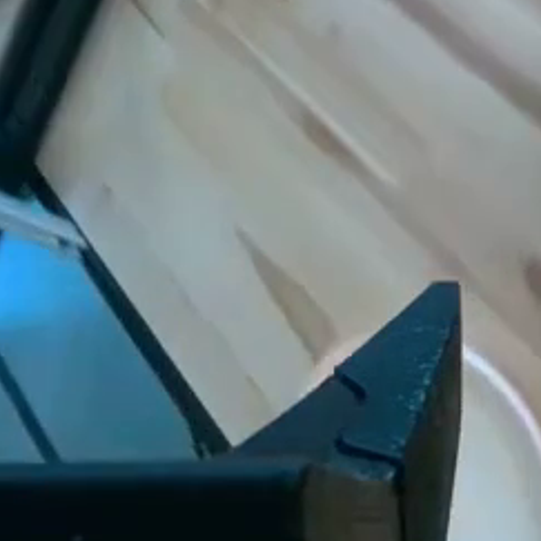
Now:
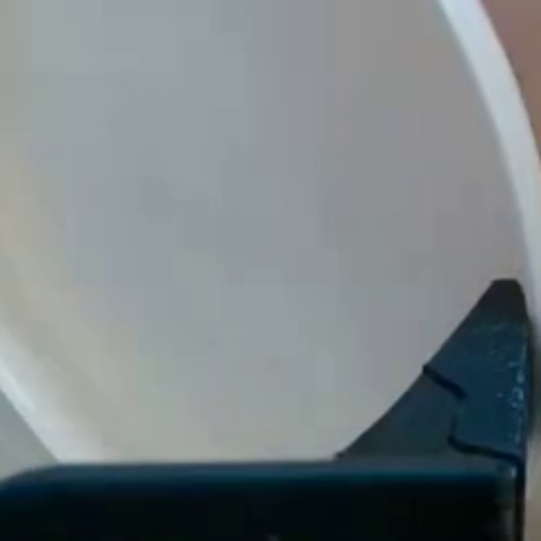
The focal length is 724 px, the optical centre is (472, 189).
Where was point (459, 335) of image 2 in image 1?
on the gripper
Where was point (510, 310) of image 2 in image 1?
on the gripper
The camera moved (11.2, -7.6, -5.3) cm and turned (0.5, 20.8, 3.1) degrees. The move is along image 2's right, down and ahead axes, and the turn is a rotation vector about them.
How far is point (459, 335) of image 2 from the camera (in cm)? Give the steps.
Match in image 1: it moves with the camera, so can't triangulate
Estimated depth ~ 8.4 cm
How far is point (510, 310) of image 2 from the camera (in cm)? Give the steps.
Match in image 1: it moves with the camera, so can't triangulate
Estimated depth ~ 9.2 cm
